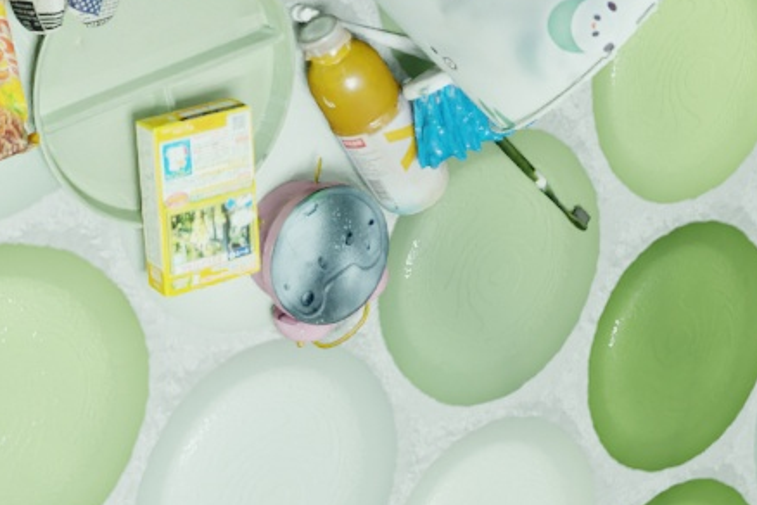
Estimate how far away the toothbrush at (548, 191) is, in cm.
144.0
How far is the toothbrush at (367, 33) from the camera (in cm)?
131.8
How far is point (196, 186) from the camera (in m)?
1.200
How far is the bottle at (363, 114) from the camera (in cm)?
129.4
